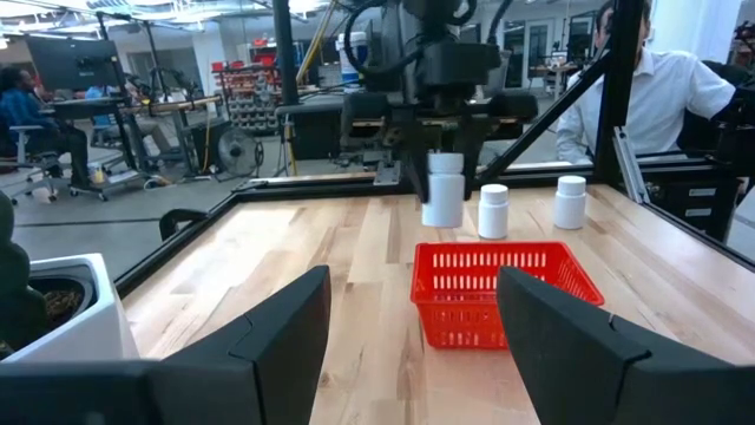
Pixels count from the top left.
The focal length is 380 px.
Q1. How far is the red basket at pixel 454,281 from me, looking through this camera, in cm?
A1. Approx. 46.1 cm

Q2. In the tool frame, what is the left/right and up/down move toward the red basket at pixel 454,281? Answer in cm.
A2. 7.8 cm to the right; 17.5 cm down

